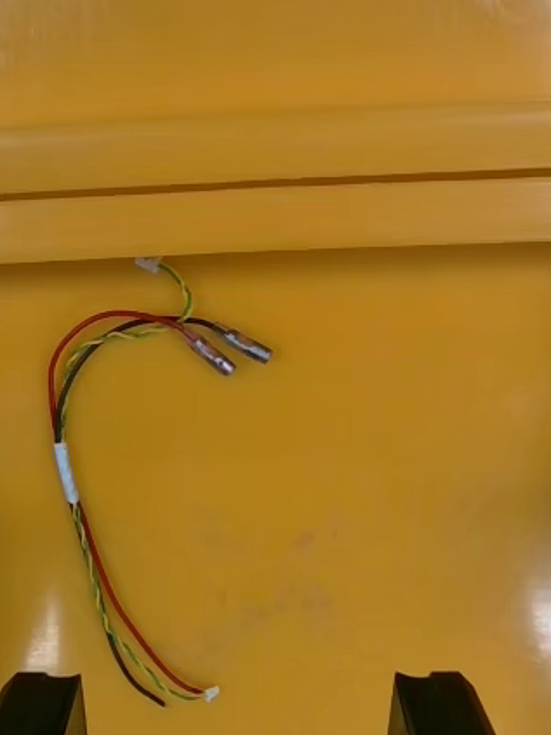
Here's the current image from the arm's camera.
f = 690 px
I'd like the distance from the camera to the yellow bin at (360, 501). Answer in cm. It's roughly 25.7cm from the lens.
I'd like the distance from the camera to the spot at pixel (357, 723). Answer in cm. It's roughly 28.4cm from the lens.
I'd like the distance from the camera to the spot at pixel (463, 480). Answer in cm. It's roughly 25.6cm from the lens.
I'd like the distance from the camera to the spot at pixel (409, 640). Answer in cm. It's roughly 27.4cm from the lens.
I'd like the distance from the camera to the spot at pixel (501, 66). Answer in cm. It's roughly 21.8cm from the lens.
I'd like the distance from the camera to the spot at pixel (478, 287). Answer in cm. It's roughly 23.7cm from the lens.
